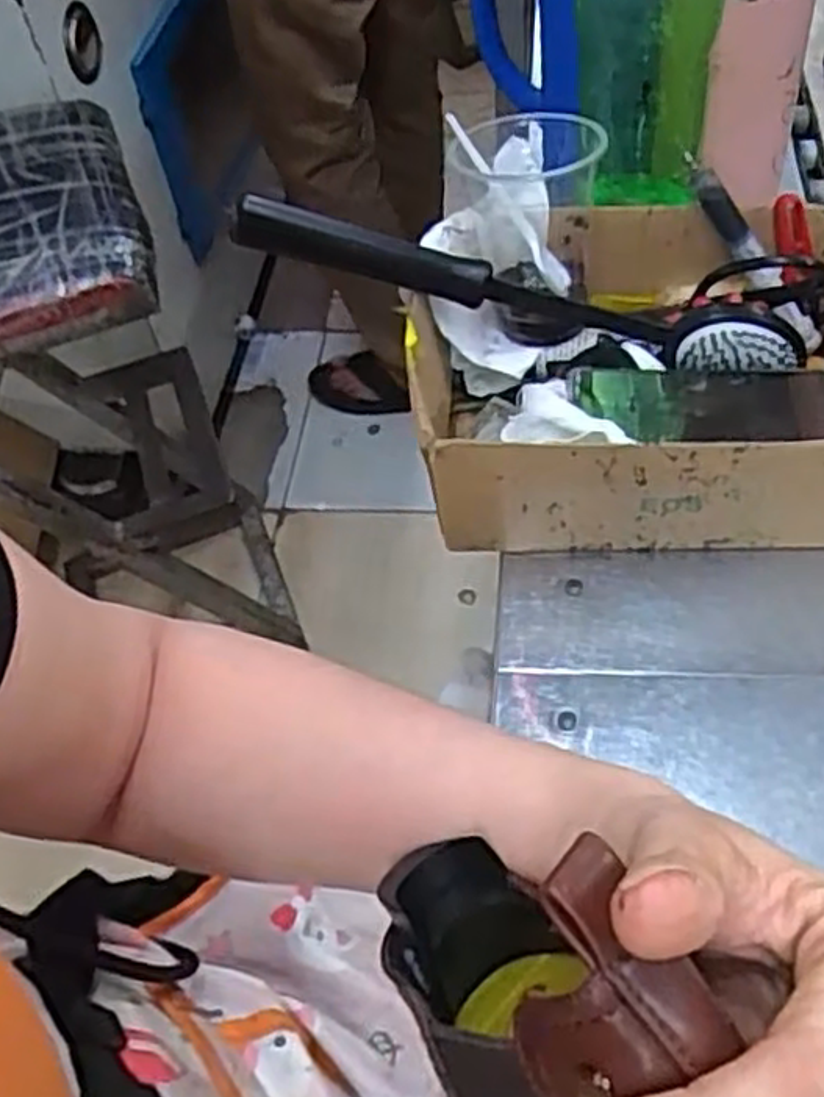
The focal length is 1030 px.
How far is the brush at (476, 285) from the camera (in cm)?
62.7
